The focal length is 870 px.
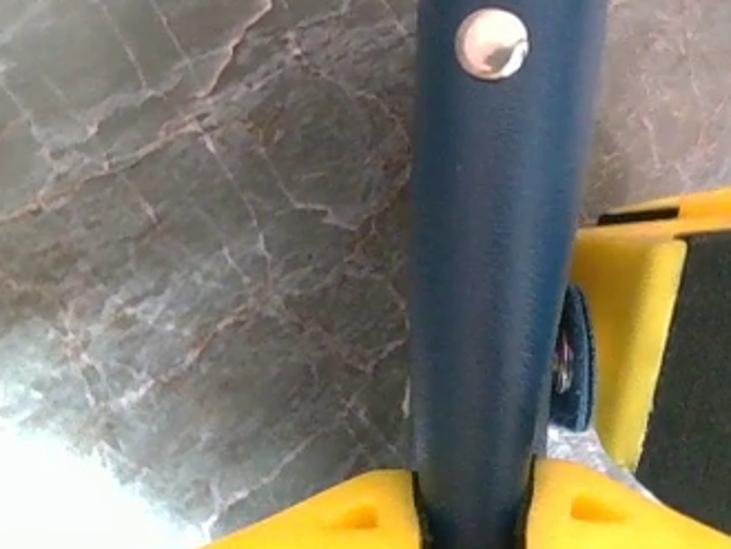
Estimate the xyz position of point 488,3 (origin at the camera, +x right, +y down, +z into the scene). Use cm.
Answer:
(1.1, -2.5, 7.8)

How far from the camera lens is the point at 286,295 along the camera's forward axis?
0.450 feet

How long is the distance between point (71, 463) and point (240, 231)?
3.9 cm

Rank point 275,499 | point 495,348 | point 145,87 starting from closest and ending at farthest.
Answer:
point 495,348, point 145,87, point 275,499

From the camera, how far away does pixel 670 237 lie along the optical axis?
11.7cm

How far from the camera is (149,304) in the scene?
4.94 inches

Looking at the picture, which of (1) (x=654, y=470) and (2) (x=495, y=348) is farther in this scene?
(1) (x=654, y=470)

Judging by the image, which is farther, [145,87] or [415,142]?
[145,87]

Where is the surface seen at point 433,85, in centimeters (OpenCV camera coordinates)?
(0.6, -1.8, 8.1)

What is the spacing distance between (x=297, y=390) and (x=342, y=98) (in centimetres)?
4.7

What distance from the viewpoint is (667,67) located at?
173 mm

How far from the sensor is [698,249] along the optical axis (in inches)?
4.44

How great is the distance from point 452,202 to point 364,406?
3.03 inches

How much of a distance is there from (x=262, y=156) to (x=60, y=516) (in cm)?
5.7

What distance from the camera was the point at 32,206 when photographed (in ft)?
0.372

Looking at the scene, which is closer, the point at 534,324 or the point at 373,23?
the point at 534,324

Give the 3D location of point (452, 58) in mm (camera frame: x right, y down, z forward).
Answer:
(8, -20, 80)

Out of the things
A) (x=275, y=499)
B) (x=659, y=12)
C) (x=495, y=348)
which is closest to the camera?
(x=495, y=348)

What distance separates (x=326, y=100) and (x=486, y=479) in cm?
7.0

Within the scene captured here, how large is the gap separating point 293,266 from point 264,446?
0.029 meters

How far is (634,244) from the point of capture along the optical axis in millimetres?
122

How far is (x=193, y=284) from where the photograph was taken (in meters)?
0.128

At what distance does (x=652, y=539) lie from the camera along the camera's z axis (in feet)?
0.242
